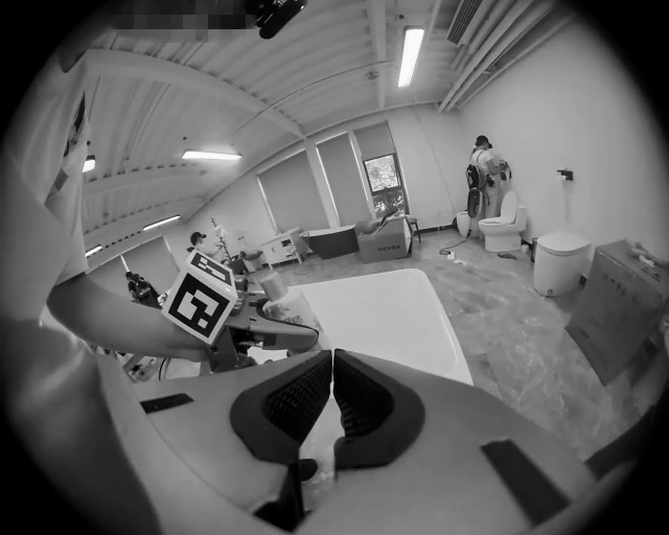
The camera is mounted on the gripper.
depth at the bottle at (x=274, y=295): 0.21m.
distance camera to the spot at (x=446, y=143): 2.34m.
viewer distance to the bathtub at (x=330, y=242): 3.30m.
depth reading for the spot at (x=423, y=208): 3.13m.
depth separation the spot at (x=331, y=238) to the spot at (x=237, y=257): 1.19m.
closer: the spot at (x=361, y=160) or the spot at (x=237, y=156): The spot at (x=237, y=156).
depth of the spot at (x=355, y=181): 3.29m.
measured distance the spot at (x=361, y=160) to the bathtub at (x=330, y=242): 1.98m.
